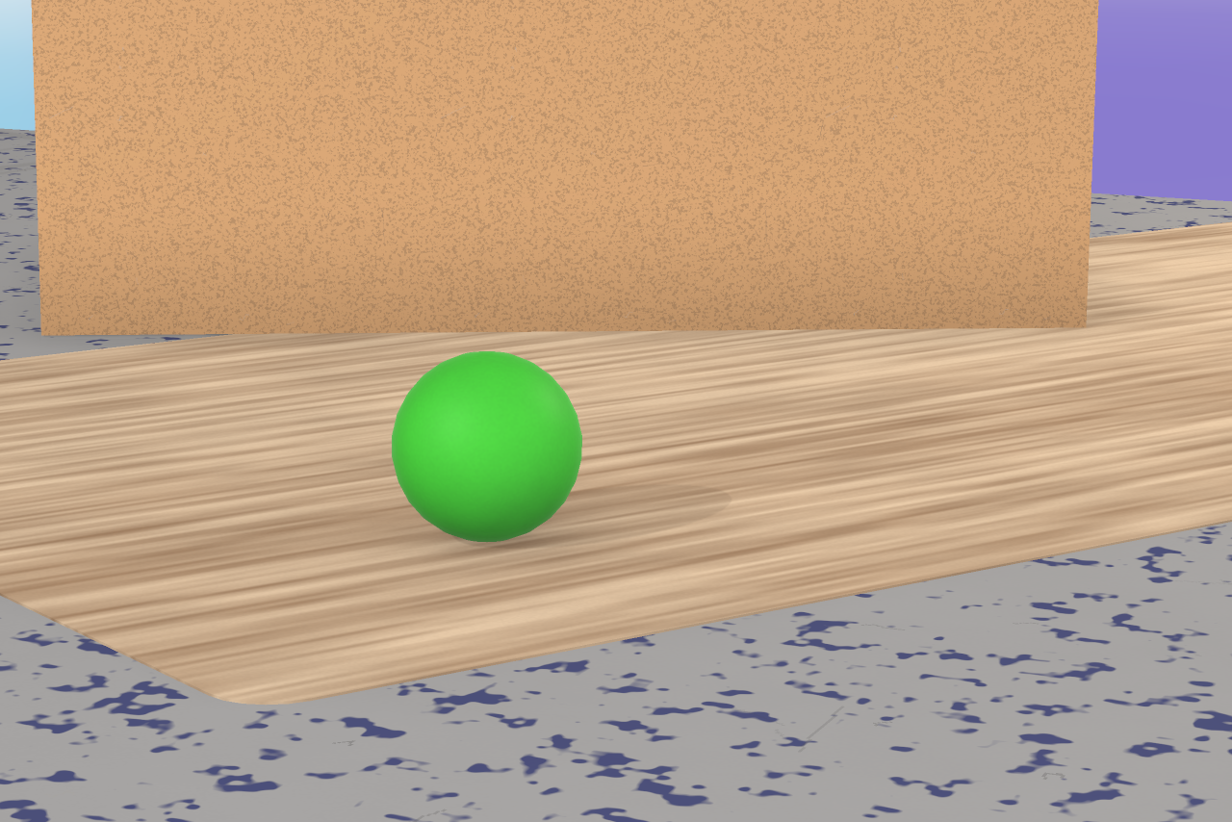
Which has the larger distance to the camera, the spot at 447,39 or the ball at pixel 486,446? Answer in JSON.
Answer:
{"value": "spot at 447,39"}
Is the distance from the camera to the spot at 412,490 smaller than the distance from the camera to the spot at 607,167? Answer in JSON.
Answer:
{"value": true}
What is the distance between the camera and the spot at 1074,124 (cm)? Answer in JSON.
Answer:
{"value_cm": 88.9}
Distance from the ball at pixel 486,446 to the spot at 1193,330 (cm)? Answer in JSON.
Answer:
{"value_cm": 33.9}
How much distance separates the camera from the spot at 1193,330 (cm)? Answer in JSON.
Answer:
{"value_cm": 89.8}
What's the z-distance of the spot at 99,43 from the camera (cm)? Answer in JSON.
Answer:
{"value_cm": 86.2}
